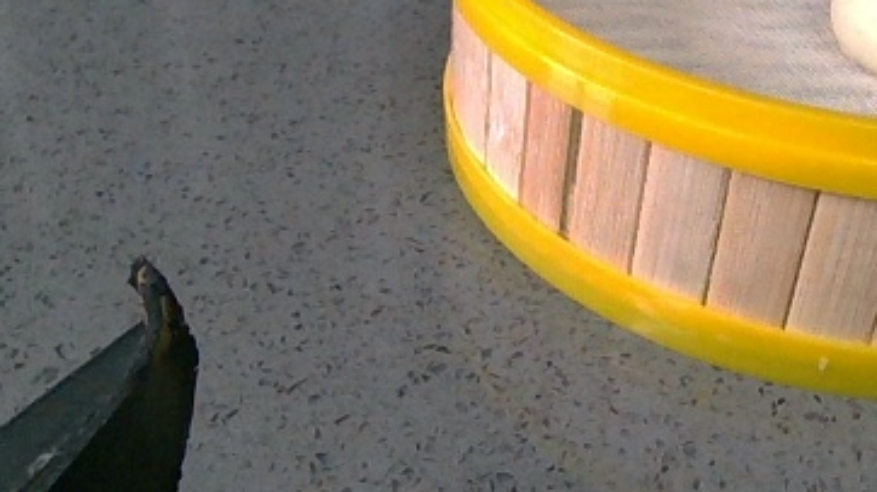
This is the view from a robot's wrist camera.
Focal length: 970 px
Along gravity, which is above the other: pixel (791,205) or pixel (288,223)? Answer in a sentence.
It's pixel (791,205).

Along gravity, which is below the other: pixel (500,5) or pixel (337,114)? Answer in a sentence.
It's pixel (337,114).

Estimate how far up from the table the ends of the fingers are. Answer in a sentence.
I'd estimate 8.5cm.

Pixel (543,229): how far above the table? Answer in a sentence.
It's 1.5cm up.

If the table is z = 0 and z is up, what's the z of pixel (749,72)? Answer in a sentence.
It's 2.8cm up.

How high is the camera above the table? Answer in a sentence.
It's 15.6cm up.

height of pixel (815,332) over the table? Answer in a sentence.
It's 1.6cm up.

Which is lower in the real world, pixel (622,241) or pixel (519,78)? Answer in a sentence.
Pixel (622,241) is lower.

